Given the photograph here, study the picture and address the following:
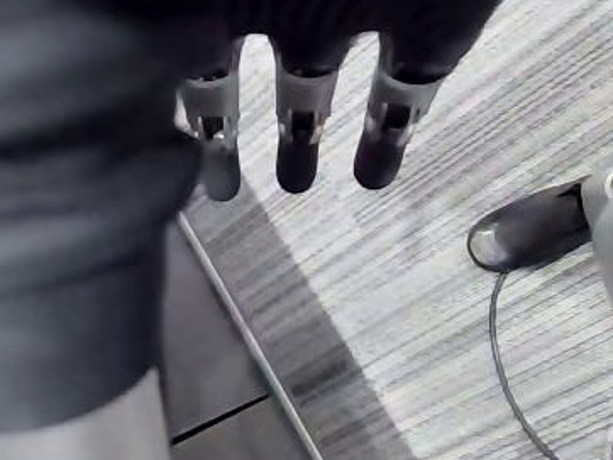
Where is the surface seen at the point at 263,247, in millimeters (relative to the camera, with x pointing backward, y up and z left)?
(-691, -23, 61)

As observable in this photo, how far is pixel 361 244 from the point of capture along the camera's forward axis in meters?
0.639

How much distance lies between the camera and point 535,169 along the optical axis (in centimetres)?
57.0

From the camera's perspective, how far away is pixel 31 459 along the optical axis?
6.0 centimetres

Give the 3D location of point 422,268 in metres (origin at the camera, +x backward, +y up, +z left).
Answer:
(-0.612, -0.044, -0.134)

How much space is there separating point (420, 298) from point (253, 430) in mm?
307

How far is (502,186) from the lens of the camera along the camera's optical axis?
582 millimetres

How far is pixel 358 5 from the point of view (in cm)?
8.1

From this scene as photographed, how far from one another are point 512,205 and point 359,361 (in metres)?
0.253

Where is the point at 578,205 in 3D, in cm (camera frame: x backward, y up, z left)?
(-53.7, 2.4, -26.9)

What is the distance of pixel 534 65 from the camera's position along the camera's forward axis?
573mm

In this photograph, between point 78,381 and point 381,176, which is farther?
point 381,176

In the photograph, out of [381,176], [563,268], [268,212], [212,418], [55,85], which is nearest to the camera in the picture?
[55,85]

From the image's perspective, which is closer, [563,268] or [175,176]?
[175,176]

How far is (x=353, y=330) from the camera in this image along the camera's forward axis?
64.1 cm

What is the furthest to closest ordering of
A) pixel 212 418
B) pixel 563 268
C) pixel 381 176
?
pixel 563 268 → pixel 212 418 → pixel 381 176

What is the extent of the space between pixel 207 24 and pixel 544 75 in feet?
1.932

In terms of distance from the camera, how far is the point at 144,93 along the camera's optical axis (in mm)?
53

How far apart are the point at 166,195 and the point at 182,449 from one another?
0.273 metres

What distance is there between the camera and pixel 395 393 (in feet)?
2.036

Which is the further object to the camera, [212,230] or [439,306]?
[212,230]
